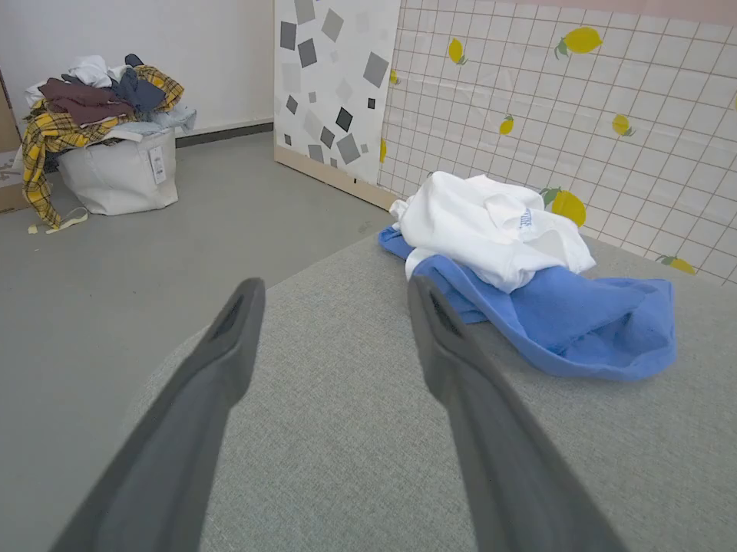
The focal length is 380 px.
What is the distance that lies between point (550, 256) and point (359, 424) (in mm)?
193

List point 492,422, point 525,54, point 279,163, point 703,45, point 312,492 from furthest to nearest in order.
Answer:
1. point 279,163
2. point 525,54
3. point 703,45
4. point 312,492
5. point 492,422

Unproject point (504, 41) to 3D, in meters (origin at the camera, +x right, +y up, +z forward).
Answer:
(0.317, 0.554, 0.893)

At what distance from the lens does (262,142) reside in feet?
6.220

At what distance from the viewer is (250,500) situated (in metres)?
0.195

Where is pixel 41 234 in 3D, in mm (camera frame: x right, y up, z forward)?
(-1004, 128, 1018)

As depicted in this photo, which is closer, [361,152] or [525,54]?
[525,54]

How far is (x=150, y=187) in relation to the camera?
43.71 inches

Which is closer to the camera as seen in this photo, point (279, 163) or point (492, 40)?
point (492, 40)

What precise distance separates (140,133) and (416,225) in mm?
1035

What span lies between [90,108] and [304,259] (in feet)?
2.344

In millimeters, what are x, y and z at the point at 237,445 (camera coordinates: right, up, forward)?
(-77, -100, 216)

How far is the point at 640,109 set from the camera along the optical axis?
31.64 inches

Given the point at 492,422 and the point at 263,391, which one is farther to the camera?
the point at 263,391

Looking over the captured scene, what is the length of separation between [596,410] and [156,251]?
1.080 meters

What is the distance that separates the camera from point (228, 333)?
86 millimetres

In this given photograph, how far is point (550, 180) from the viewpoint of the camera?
3.167 feet

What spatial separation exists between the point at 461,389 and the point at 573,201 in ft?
3.336

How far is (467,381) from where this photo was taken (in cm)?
7.7

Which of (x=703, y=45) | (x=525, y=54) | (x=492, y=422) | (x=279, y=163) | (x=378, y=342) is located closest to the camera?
(x=492, y=422)

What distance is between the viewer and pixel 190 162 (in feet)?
5.193

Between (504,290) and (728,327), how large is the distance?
23.2cm

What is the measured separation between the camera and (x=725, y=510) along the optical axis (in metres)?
0.216
